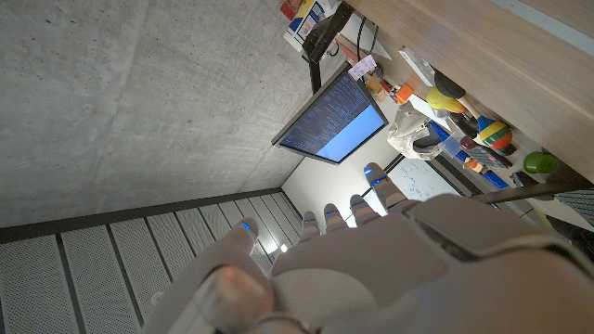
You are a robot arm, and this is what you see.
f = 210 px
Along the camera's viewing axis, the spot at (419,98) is 965mm out.
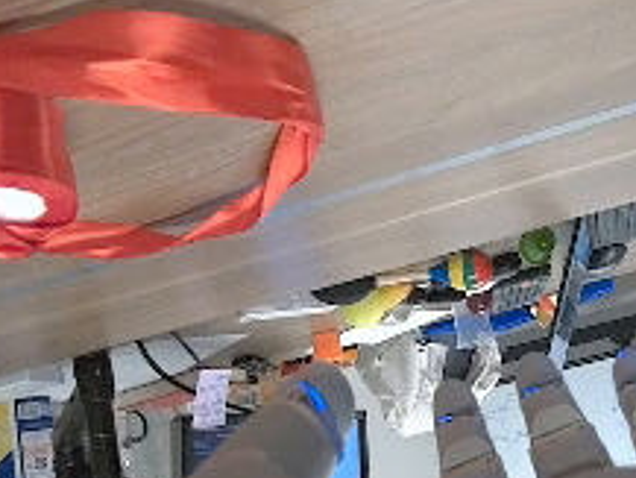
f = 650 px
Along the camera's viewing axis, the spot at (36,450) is 1265mm out.
